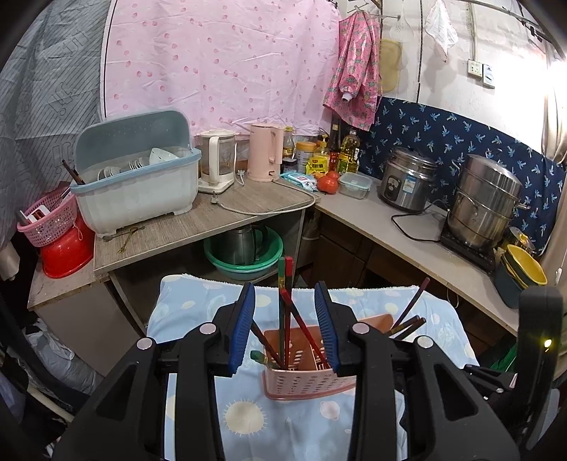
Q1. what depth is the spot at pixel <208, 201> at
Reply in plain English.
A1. The spot at pixel <208, 201> has a depth from the camera of 721mm.

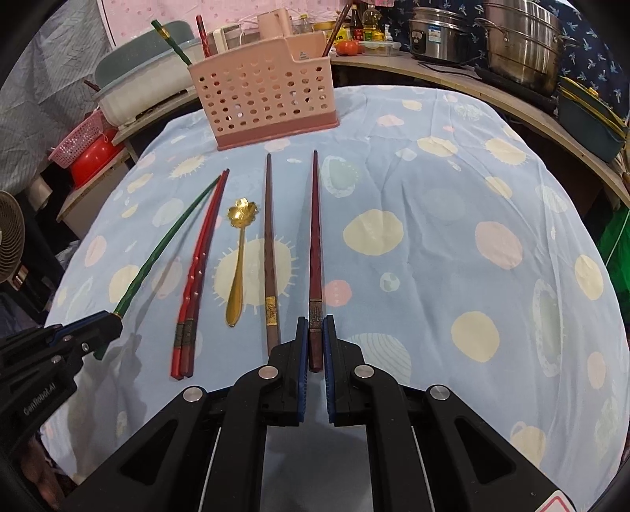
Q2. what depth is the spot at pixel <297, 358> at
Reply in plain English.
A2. The spot at pixel <297, 358> has a depth from the camera of 83mm.

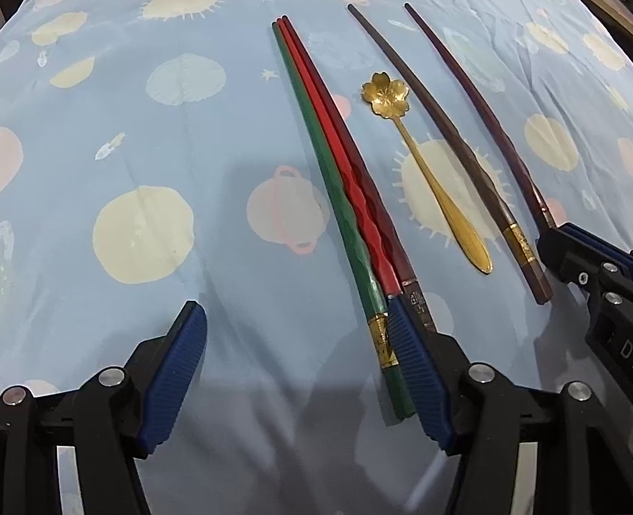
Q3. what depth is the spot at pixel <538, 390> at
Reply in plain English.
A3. The spot at pixel <538, 390> has a depth from the camera of 77mm.

